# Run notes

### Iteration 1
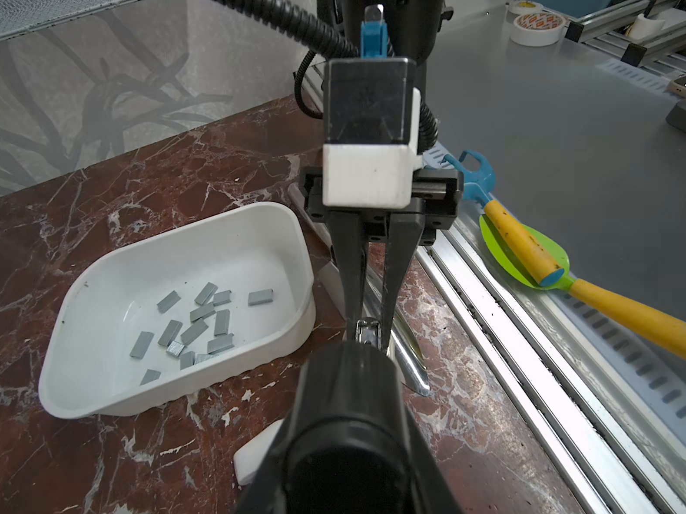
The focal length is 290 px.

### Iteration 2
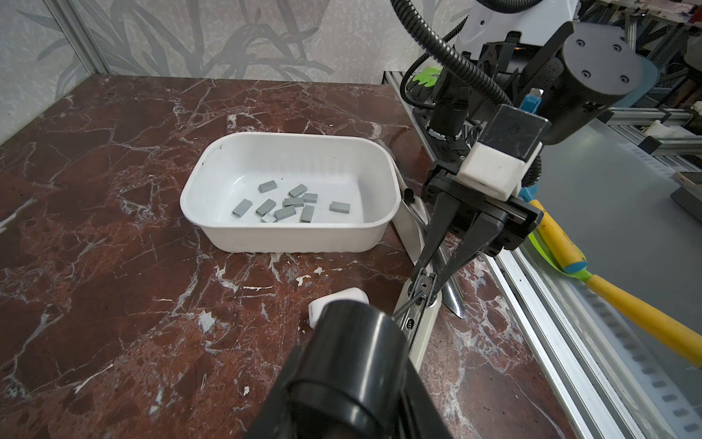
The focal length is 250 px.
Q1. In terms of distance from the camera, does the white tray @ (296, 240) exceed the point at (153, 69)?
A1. Nope

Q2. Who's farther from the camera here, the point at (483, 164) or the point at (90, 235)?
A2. The point at (90, 235)

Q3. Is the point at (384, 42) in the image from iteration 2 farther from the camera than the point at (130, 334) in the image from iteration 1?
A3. Yep

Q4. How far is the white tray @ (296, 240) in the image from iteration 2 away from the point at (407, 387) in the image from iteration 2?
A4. About 0.220 meters

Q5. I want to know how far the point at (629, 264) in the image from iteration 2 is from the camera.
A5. About 0.340 meters

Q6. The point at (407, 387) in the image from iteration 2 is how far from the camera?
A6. About 0.070 meters

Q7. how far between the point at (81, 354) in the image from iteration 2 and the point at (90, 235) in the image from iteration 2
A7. About 0.144 meters

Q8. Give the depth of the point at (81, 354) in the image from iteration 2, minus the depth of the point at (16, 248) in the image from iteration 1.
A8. -0.240 meters

